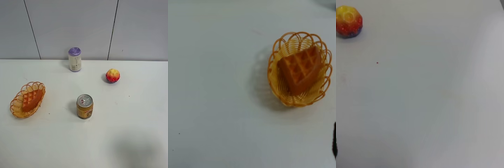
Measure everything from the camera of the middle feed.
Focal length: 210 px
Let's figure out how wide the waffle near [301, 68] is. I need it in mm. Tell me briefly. The waffle near [301, 68] has a width of 74 millimetres.
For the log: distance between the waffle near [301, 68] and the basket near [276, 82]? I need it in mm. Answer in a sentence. The vector from the waffle near [301, 68] to the basket near [276, 82] has a length of 52 millimetres.
